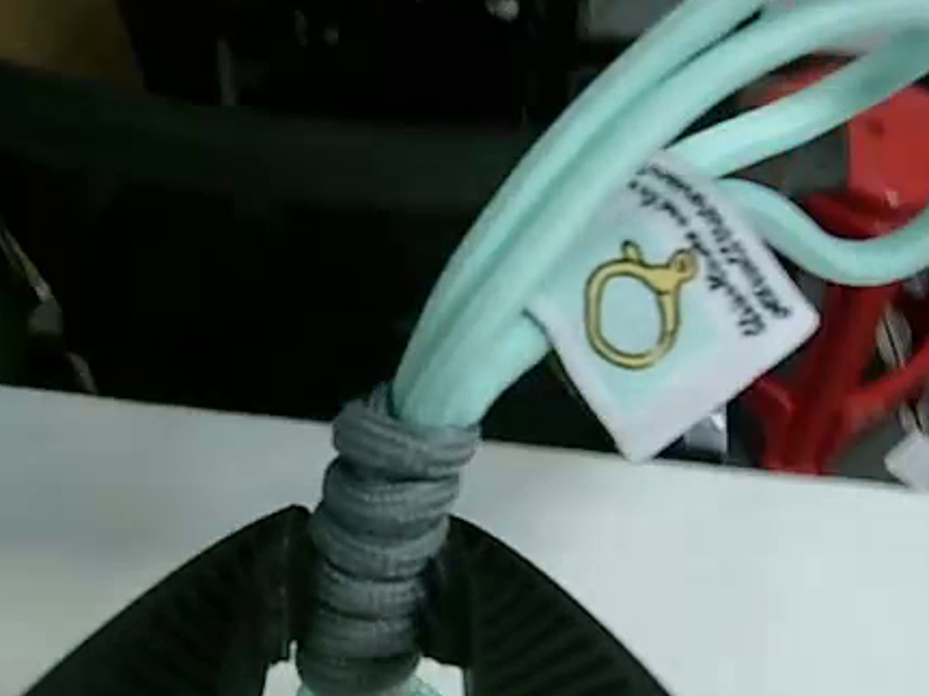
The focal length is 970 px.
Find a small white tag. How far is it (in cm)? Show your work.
Position in the image: (671, 307)
Opposite edges: (569, 372), (752, 232)
Apparent size = √((752 − 569)² + (372 − 232)²) = 230 px
Physical size ≈ 3.0 cm
Depth = focal length × physical size / apparent size = 970 × 3.0 / 230 = 12.7 cm
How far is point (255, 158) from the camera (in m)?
0.41
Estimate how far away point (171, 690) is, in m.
0.09
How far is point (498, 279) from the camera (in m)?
0.12
